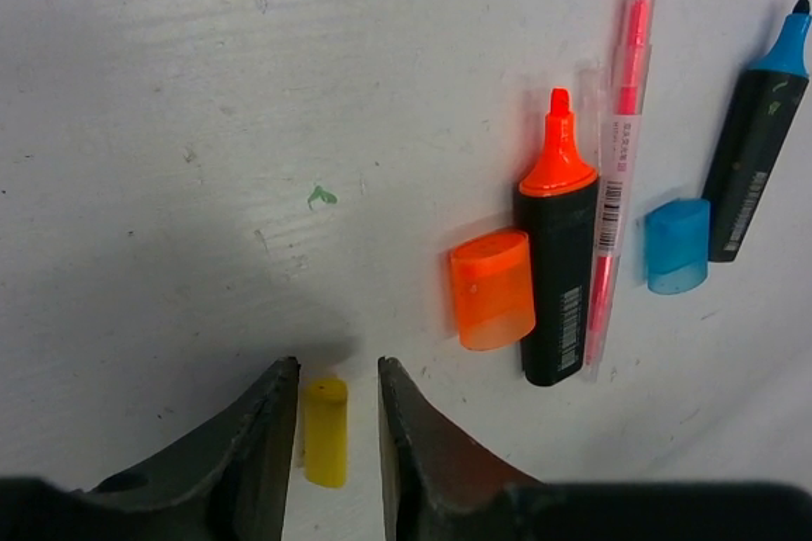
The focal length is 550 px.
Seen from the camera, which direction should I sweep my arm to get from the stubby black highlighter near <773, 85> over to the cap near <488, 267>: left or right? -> left
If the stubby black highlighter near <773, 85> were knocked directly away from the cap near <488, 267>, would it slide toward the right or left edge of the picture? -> right
